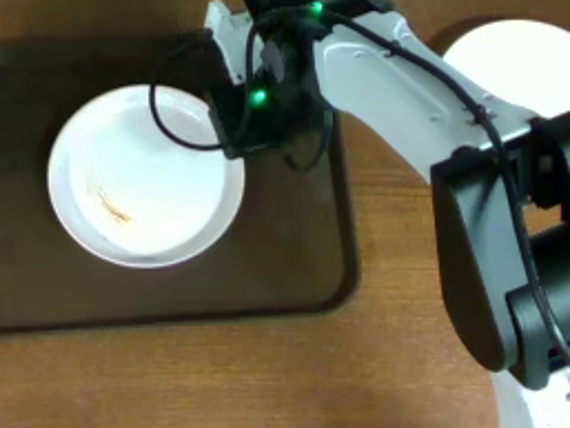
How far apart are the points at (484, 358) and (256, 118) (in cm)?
34.3
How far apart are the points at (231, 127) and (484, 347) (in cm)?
34.9
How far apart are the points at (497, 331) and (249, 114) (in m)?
0.369
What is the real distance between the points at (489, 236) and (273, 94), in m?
0.323
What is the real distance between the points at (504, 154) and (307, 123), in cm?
34.3
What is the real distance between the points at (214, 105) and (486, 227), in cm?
37.5
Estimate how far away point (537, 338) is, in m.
0.547
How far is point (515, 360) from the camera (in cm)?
55.1
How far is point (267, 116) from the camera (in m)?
0.853
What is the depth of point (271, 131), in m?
0.873
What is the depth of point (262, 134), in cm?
87.5
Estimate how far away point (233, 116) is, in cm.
87.1
